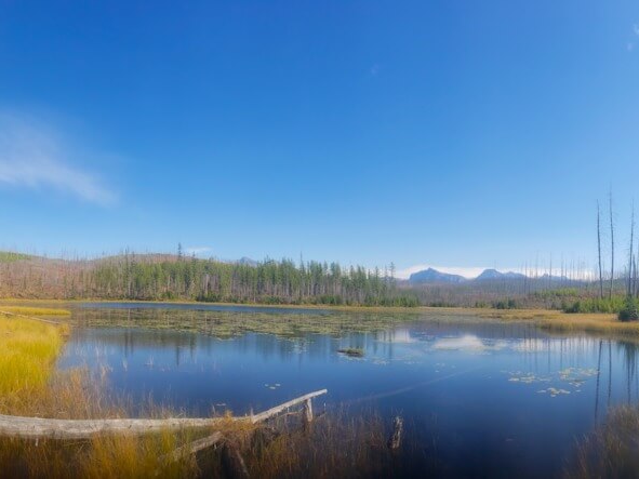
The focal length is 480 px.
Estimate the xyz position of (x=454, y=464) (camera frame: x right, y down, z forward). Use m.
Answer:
(2.58, 4.24, 8.76)

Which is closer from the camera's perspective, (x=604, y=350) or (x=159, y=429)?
(x=159, y=429)

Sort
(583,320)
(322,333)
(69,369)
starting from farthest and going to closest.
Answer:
(583,320)
(322,333)
(69,369)

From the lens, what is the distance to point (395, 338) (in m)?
33.0

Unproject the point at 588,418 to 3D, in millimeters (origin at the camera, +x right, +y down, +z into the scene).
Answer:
(6931, 4622, 11412)

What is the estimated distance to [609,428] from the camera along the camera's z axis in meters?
9.88

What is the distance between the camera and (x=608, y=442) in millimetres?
8701

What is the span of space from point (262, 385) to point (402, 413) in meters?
5.40

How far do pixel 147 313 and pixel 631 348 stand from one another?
5504 centimetres

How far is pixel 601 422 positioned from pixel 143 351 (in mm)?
20132

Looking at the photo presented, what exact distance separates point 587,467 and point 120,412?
9.68 m

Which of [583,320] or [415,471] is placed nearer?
[415,471]

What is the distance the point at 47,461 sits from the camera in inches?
328

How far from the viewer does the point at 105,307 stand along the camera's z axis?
261 ft

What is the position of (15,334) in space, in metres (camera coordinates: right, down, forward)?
(-12.87, 4.13, 23.31)

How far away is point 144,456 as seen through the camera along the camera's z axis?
26.0 feet

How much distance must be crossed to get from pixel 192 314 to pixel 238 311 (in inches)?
433

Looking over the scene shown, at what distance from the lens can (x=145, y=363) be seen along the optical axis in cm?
2055

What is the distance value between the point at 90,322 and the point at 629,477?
141 feet

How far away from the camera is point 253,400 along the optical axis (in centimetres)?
1379

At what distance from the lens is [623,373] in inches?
683

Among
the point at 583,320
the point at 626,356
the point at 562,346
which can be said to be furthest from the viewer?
the point at 583,320

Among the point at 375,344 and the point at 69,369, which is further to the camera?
the point at 375,344
